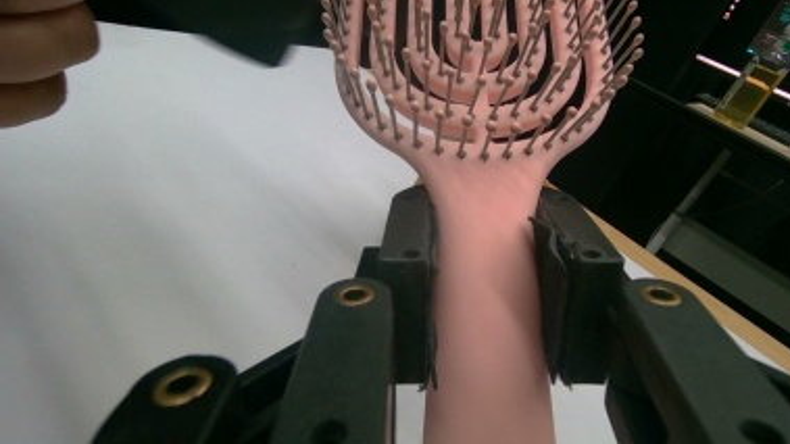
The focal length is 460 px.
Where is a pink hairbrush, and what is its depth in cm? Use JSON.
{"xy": [488, 28], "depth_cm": 9.4}
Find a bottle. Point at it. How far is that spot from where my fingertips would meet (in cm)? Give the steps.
Where the fingertips would meet: pixel (476, 220), depth ≈ 11.2 cm
Bottle: pixel (768, 65), depth ≈ 104.9 cm
Forward = object depth − fingertip depth = 104.9 − 11.2 = 93.7 cm
Right of the fingertips ≈ 75.5 cm
Down from the fingertips ≈ -30.6 cm
Straight-line distance = √(forward² + right² + down²) = √(93.7² + 75.5² + (-30.6)²) = 124.2 cm
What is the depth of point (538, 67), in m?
0.092
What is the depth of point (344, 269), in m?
0.258
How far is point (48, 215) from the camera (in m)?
0.211
